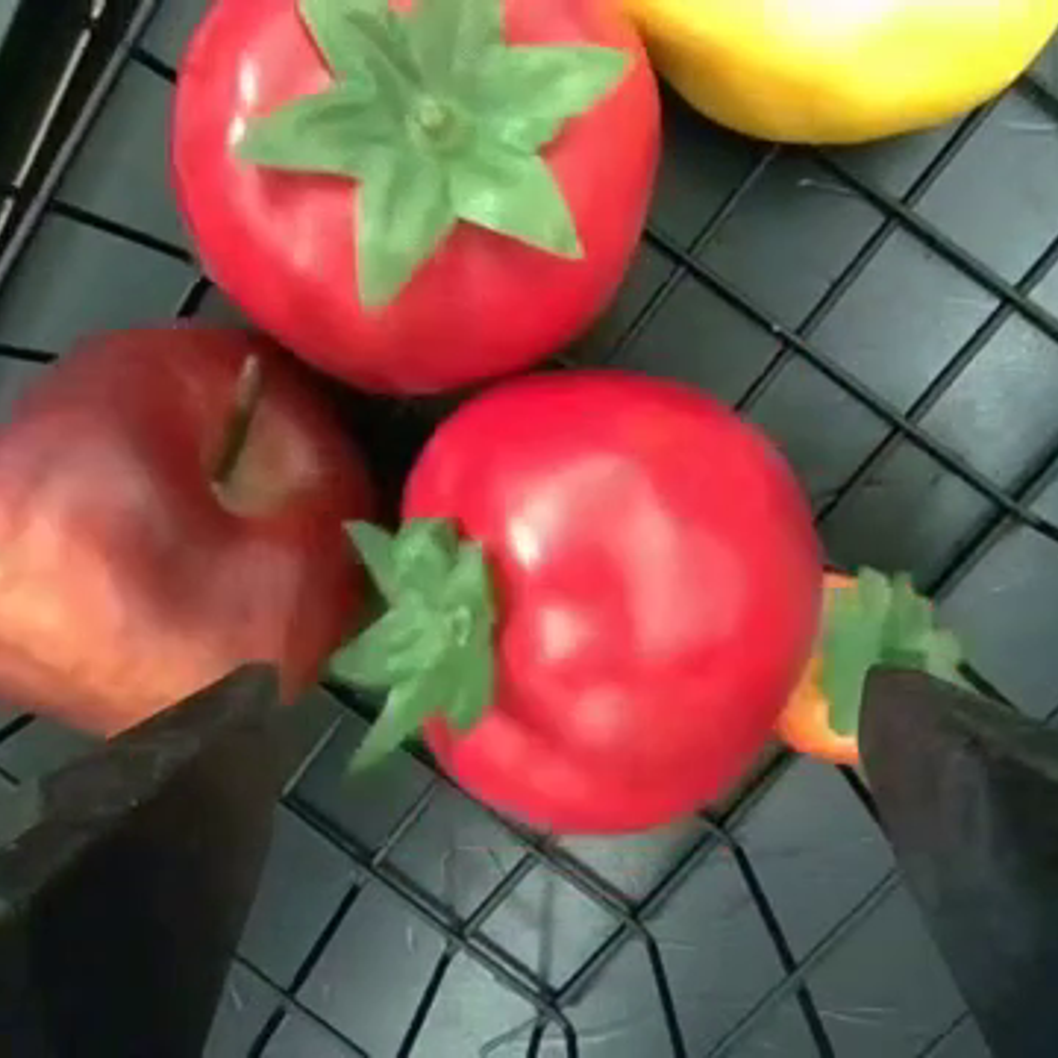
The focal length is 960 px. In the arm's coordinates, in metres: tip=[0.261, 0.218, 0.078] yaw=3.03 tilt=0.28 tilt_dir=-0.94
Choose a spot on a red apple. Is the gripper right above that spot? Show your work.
Red apple: at (142, 559)
Where the gripper would land: (588, 673)
Gap right in the picture ~ -0.063 m
Gap up in the picture ~ 0.013 m
Picture right, in the arm's axes = (cos(yaw), sin(yaw)) = (cos(3.03), sin(3.03)) = (-0.994, 0.111)
Picture up, in the arm's axes = (-sin(yaw), cos(yaw)) = (-0.111, -0.994)
Move = gap right * picture right + gap up * picture up = -0.063 * (-0.994, 0.111) + 0.013 * (-0.111, -0.994) = (0.061, -0.020) m
Target = tip + move = (0.261, 0.218) + (0.061, -0.020) = (0.322, 0.198) m
Length of the move = sqrt(0.061**2 + (-0.020)**2) = 0.064 m
Lined up (within 0.02 m)? 0.064 >= 0.02, so no
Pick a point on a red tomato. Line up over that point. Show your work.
Red tomato: at (612, 603)
Where the gripper would land: (588, 673)
Gap right in the picture ~ 0.003 m
Gap up in the picture ~ 0.009 m
Picture right, in the arm's axes = (cos(yaw), sin(yaw)) = (cos(3.03), sin(3.03)) = (-0.994, 0.111)
Picture up, in the arm's axes = (-sin(yaw), cos(yaw)) = (-0.111, -0.994)
Move = gap right * picture right + gap up * picture up = 0.003 * (-0.994, 0.111) + 0.009 * (-0.111, -0.994) = (-0.004, -0.009) m
Target = tip + move = (0.261, 0.218) + (-0.004, -0.009) = (0.257, 0.209) m
Length of the move = sqrt((-0.004)**2 + (-0.009)**2) = 0.010 m
Lined up before moving (within 0.02 m)? 0.010 < 0.02, so yes
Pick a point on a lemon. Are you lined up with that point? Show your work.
Lemon: at (839, 57)
Where the gripper would land: (588, 673)
Gap right in the picture ~ 0.031 m
Gap up in the picture ~ 0.082 m
Picture right, in the arm's axes = (cos(yaw), sin(yaw)) = (cos(3.03), sin(3.03)) = (-0.994, 0.111)
Picture up, in the arm's axes = (-sin(yaw), cos(yaw)) = (-0.111, -0.994)
Move = gap right * picture right + gap up * picture up = 0.031 * (-0.994, 0.111) + 0.082 * (-0.111, -0.994) = (-0.040, -0.078) m
Target = tip + move = (0.261, 0.218) + (-0.040, -0.078) = (0.221, 0.140) m
Length of the move = sqrt((-0.040)**2 + (-0.078)**2) = 0.088 m
Lined up (within 0.02 m)? 0.088 >= 0.02, so no
